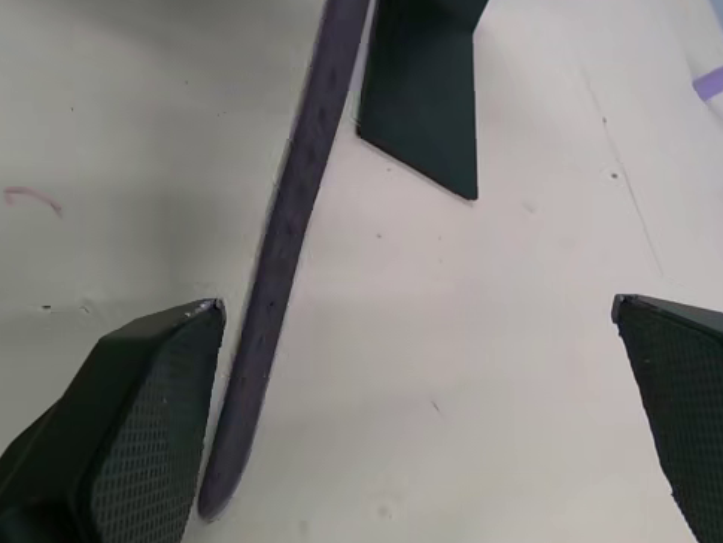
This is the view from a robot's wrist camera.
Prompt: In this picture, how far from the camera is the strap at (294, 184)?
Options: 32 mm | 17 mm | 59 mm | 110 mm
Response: 110 mm

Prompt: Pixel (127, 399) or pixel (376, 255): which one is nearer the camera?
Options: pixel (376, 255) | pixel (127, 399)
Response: pixel (127, 399)

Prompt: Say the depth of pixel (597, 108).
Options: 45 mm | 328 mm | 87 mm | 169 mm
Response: 328 mm

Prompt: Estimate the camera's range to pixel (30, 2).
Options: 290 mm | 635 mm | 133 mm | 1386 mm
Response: 133 mm

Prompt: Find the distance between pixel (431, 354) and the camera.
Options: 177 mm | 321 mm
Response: 177 mm

